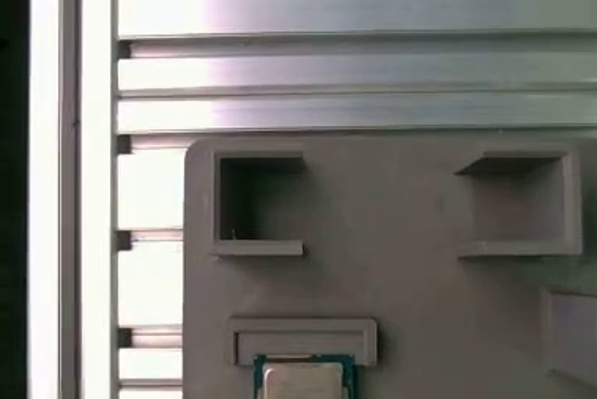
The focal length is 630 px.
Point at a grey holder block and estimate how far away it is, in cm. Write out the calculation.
Pixel: (252, 338)
Endpoints: (227, 341), (377, 341)
Apparent size = 377 - 227 = 150 px
Real size ≈ 5.6 cm
Distance = focal length · real size / apparent size = 630 · 5.6 / 150 = 23.5 cm
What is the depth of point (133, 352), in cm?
25.5
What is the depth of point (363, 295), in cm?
24.7
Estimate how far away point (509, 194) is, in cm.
24.7
